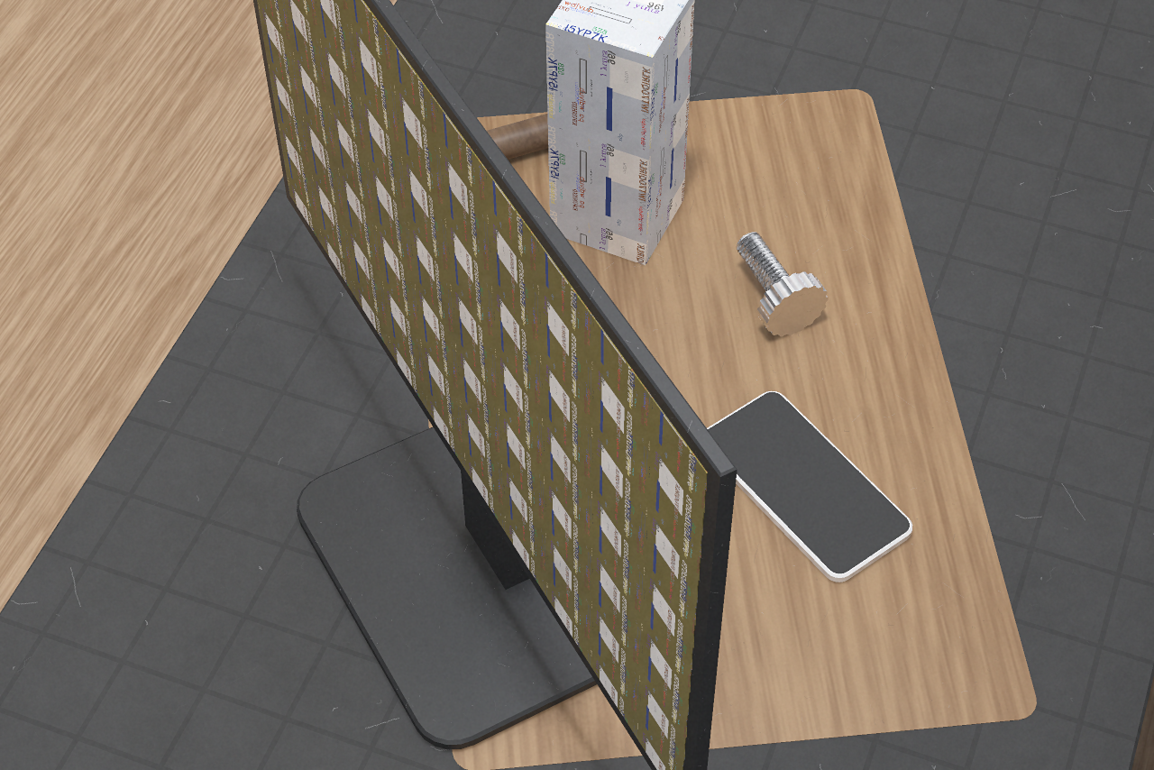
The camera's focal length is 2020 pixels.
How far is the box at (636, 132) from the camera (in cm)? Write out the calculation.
Physical size ~ 10.1 cm
Endpoints: (548, 132), (687, 132)
Size in pixels = 687 - 548 = 139 px
Depth = focal length * physical size / size in pixels = 2020 * 10.1 / 139 = 146.8 cm
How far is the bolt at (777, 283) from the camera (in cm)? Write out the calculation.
Physical size ~ 7.8 cm
Endpoints: (743, 236), (807, 325)
Size in pixels = sqrt((807 - 743)**2 + (325 - 236)**2) = 110 px
Depth = focal length * physical size / size in pixels = 2020 * 7.8 / 110 = 143.2 cm
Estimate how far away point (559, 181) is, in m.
1.416
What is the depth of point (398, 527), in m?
1.296
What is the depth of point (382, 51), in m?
1.002
